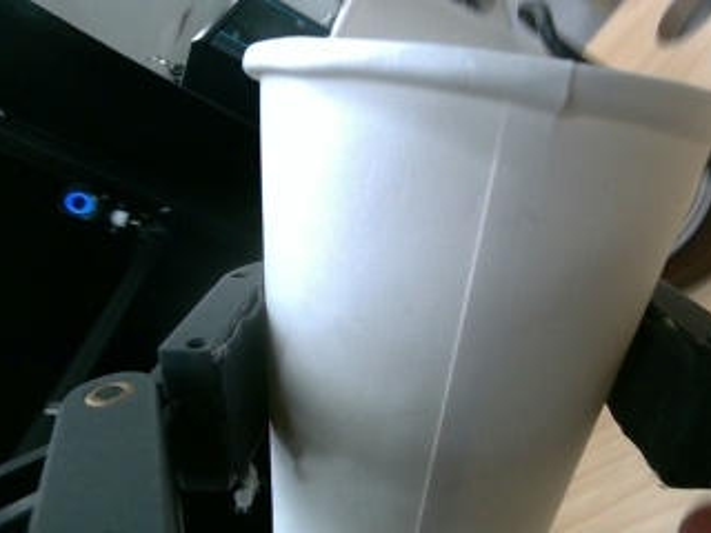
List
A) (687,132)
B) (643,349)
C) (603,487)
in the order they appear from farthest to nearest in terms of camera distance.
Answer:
(603,487) → (643,349) → (687,132)

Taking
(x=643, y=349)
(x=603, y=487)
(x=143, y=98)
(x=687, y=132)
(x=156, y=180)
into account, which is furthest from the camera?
(x=156, y=180)

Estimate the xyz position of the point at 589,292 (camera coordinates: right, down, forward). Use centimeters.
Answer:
(3.0, 0.3, 5.9)

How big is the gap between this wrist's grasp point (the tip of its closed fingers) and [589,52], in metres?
0.386

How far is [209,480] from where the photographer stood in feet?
0.240

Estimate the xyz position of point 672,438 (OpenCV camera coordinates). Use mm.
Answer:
(47, 25, 67)

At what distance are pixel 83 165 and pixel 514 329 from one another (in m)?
1.396

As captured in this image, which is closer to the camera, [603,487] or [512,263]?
[512,263]

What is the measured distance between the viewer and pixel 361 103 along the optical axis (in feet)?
0.179

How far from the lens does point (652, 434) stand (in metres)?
0.071

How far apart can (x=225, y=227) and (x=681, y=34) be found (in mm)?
1245

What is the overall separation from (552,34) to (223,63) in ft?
4.392

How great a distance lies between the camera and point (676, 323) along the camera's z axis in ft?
0.226

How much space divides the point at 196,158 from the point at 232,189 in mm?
125

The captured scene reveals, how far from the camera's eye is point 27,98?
118.8 cm

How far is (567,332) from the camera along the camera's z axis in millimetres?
61

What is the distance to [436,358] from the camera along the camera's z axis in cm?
6.2

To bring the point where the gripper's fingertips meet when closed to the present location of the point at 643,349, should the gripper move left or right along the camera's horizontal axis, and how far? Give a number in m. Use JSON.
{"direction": "right", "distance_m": 0.028}

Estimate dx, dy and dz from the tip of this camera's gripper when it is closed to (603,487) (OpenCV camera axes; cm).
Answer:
(10.3, 10.1, 11.4)

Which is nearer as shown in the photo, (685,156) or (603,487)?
(685,156)

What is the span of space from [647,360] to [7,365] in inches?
56.76

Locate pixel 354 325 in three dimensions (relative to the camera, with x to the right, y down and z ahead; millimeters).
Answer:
(0, 8, 65)

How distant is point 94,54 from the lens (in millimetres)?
1123

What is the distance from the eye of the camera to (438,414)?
0.211 ft

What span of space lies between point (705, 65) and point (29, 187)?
1396 mm

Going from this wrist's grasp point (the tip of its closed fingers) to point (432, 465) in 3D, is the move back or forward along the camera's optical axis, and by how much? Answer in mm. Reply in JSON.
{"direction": "back", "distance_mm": 44}
